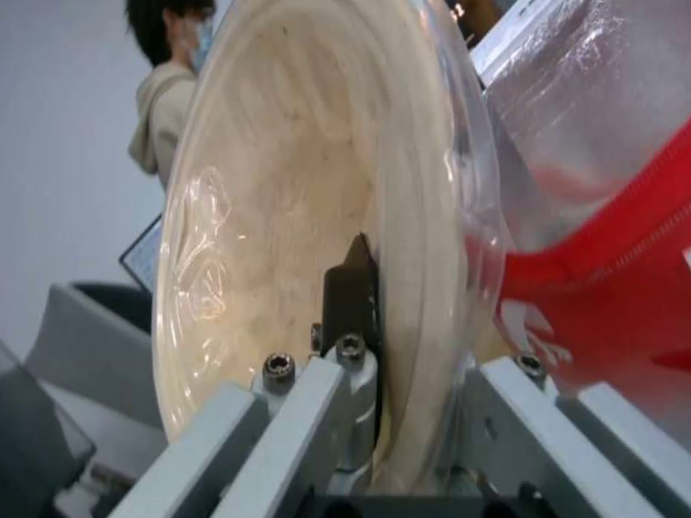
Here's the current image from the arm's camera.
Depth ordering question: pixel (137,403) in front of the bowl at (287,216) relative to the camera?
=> Nope
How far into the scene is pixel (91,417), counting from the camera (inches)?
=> Close to 82.9 inches.
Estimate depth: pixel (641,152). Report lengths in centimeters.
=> About 40.5 centimeters from the camera.
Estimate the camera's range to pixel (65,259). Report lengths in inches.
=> It's about 88.1 inches away.
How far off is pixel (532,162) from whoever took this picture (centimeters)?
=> That's 45.9 centimeters.
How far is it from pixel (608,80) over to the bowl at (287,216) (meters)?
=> My estimate is 0.413 meters.
